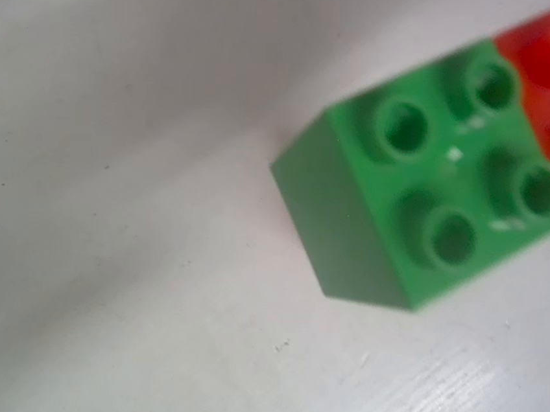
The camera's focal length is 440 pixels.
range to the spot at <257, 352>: 190 millimeters.
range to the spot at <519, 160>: 69 millimeters.
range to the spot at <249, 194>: 198 millimeters.
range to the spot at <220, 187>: 195 millimeters.
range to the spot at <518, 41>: 74 millimeters.
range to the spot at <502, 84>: 71 millimeters.
